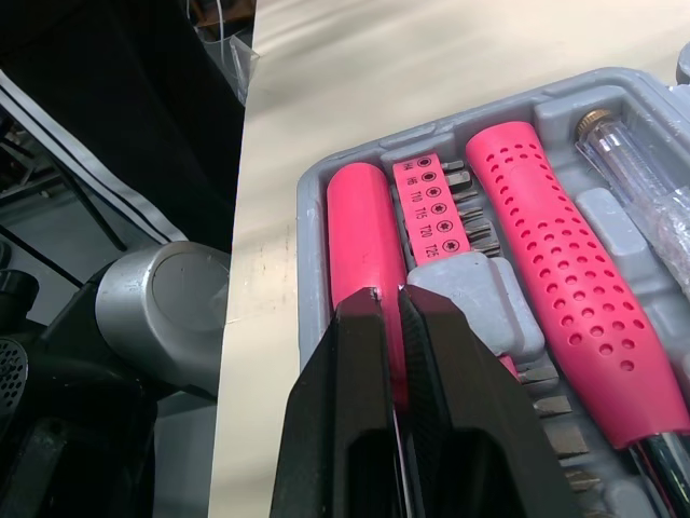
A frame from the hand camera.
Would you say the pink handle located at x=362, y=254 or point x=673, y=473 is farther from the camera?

pink handle located at x=362, y=254

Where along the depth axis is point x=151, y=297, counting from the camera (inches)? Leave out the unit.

9.7

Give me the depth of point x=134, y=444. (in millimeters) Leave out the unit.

225

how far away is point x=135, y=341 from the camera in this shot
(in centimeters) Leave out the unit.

24.3

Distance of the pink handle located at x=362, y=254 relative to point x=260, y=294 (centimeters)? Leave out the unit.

5.2

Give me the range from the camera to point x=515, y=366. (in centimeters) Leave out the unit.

10.1

